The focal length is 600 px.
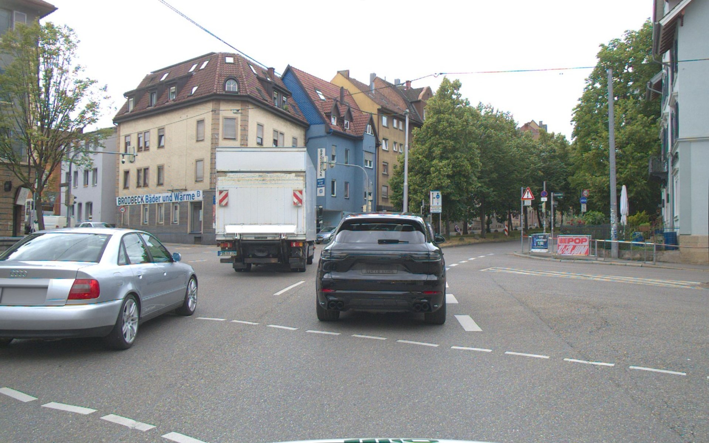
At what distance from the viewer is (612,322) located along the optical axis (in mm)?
9386

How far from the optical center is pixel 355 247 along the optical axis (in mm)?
8259

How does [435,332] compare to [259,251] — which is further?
[259,251]

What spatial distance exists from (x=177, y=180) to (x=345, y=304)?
4524 cm

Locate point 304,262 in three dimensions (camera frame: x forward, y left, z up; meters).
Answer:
(18.22, 1.71, -1.31)

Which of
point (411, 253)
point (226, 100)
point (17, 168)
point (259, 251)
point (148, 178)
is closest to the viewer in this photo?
point (411, 253)

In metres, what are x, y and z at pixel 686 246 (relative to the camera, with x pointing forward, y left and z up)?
(25.38, -13.89, -1.15)

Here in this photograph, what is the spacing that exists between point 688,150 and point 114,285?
2871cm

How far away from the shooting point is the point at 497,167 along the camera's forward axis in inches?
2118

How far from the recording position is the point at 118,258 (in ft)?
23.0

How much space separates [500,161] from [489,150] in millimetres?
5923

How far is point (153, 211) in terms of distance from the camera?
53.7 meters

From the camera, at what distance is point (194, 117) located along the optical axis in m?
50.0

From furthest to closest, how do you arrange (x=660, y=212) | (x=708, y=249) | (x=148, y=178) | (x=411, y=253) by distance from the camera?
(x=148, y=178)
(x=660, y=212)
(x=708, y=249)
(x=411, y=253)

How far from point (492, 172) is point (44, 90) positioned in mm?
39523

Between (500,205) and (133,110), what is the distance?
1424 inches

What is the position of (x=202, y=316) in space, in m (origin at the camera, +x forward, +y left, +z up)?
(9.54, 2.53, -1.50)

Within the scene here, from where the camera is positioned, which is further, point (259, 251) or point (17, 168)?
point (17, 168)

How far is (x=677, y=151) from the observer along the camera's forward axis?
3062cm

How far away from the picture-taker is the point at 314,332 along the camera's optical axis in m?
8.33

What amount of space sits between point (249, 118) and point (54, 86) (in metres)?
21.0

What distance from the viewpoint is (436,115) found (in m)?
47.3

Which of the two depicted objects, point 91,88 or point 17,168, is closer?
point 91,88
